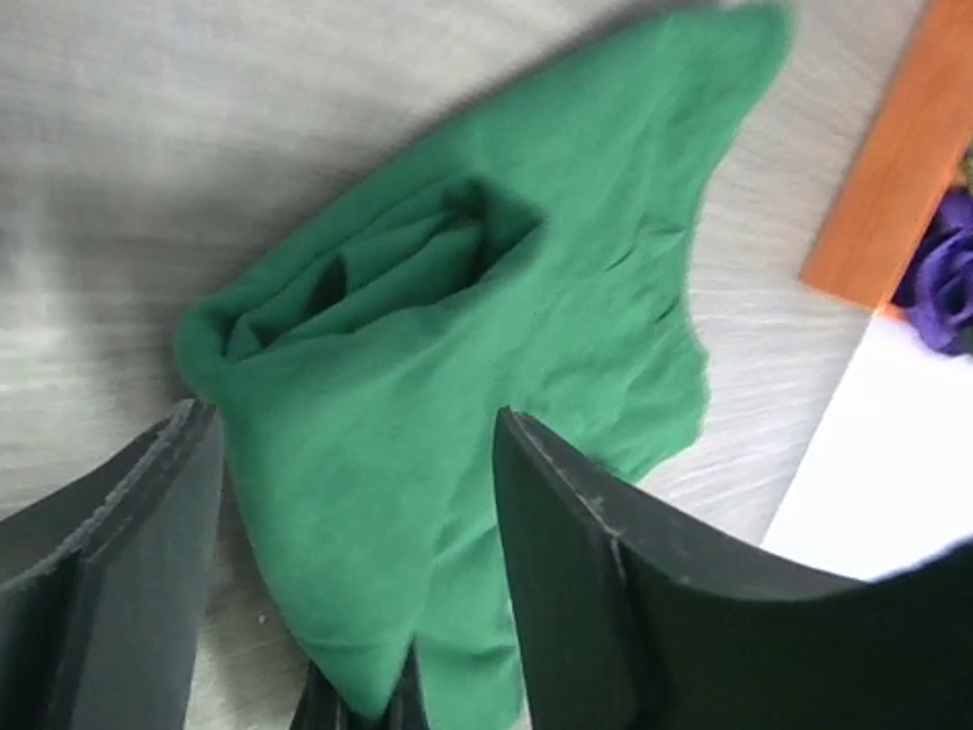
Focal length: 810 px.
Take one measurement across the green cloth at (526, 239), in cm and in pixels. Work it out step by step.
Real span ≈ 21.8 cm
Endpoints: (286, 623), (668, 13)
Apparent span = √((668 - 286)² + (623 - 13)²) = 720 px
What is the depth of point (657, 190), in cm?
30.5
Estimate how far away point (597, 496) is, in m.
0.097
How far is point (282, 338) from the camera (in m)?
0.198
